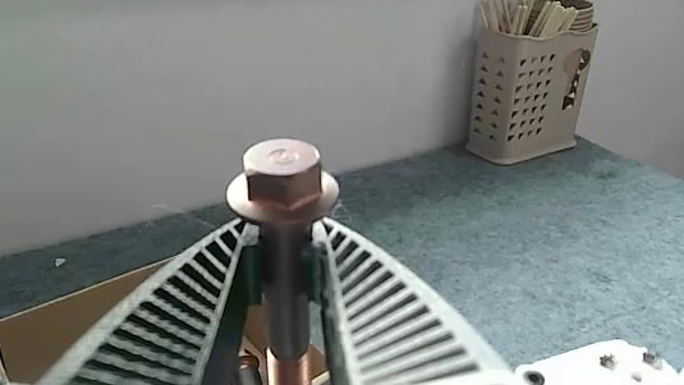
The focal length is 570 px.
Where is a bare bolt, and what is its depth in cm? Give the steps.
Position in the image: (283, 168)
Edge pixels: (246, 174), (320, 174)
Size in the image = 320 - 246 = 74 px
True size ≈ 1.5 cm
Distance = focal length × true size / size in the image = 570 × 1.5 / 74 = 11.6 cm
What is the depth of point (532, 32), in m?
0.690
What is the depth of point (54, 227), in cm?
52.5
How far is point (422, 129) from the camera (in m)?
0.722
